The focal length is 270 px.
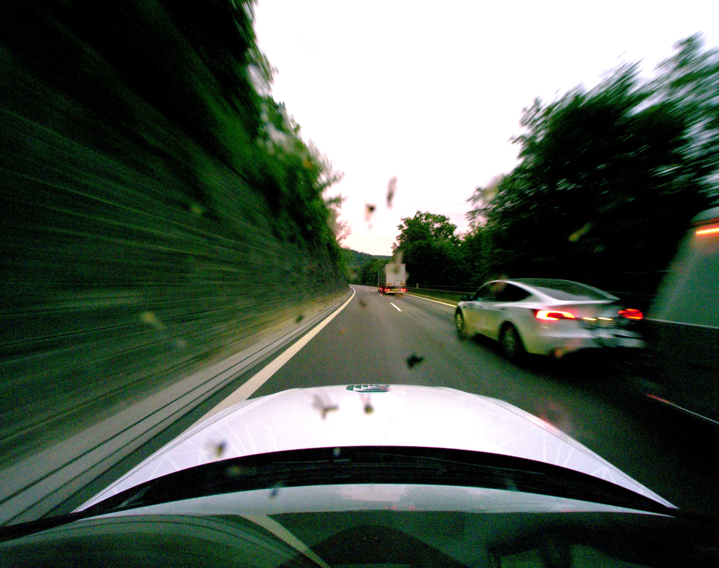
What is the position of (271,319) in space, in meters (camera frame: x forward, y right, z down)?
(8.11, -2.80, 1.09)

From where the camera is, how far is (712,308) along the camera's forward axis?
226 cm

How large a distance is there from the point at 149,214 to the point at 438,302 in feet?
61.0

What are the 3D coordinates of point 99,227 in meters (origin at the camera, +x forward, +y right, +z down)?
(3.44, -3.39, -0.70)

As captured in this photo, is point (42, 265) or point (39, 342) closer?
point (39, 342)

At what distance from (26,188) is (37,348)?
1.66 m

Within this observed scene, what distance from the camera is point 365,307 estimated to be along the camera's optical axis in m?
17.0

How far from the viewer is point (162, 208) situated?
4631mm

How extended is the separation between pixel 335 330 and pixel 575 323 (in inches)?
252

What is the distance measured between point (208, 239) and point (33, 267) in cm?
338

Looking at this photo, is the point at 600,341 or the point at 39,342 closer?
the point at 39,342

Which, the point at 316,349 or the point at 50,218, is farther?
the point at 316,349

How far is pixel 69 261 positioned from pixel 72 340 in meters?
0.87

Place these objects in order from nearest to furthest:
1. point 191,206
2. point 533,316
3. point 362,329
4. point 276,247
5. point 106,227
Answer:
point 106,227
point 533,316
point 191,206
point 362,329
point 276,247

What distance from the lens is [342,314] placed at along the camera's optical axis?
13.0 meters

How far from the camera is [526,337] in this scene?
4611 mm

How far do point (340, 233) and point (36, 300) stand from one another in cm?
2703

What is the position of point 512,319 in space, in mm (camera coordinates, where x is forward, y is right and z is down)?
(5088, 2804, 693)

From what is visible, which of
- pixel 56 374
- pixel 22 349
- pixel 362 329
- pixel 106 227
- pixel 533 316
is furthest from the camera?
pixel 362 329

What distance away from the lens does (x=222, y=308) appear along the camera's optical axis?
18.6 ft

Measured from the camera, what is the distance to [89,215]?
11.1 ft

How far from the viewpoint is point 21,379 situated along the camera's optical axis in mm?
2364

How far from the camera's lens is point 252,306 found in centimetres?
700
